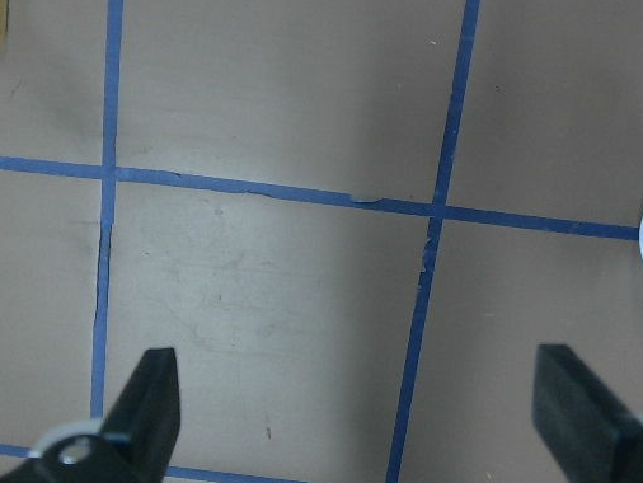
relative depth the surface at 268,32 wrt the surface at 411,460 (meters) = -0.064
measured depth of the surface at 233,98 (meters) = 0.414
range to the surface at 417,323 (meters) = 0.447
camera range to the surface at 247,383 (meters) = 0.457
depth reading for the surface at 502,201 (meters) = 0.429
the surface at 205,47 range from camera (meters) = 0.407
